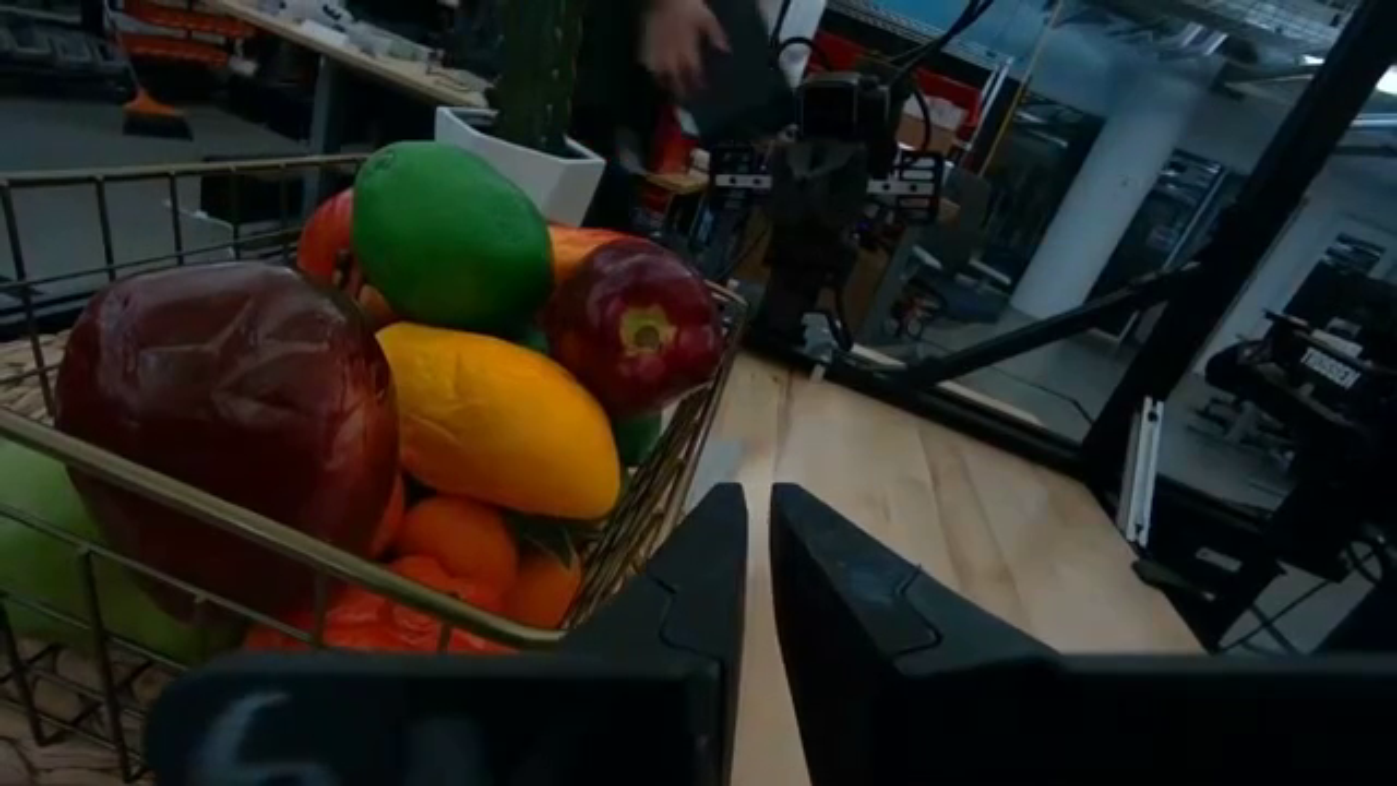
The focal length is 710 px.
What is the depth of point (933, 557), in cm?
48.9
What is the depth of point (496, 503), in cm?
23.1
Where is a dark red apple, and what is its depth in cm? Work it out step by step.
Position in the image: (634, 330)
Endpoints: (578, 269), (696, 386)
Apparent span = √((696 − 578)² + (386 − 269)²) = 166 px
True span ≈ 5.8 cm
Depth = focal length × true span / apparent span = 710 × 5.8 / 166 = 24.8 cm
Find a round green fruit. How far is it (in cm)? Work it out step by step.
Position in the image: (452, 252)
Endpoints: (354, 239), (548, 239)
Apparent span = 548 − 354 = 194 px
True span ≈ 6.9 cm
Depth = focal length × true span / apparent span = 710 × 6.9 / 194 = 25.3 cm
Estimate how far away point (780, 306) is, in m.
0.745
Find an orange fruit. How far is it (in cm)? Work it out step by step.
Position in the image: (452, 525)
Endpoints: (451, 572), (476, 503)
Apparent span = √((476 − 451)² + (572 − 503)²) = 73 px
True span ≈ 2.3 cm
Depth = focal length × true span / apparent span = 710 × 2.3 / 73 = 22.4 cm
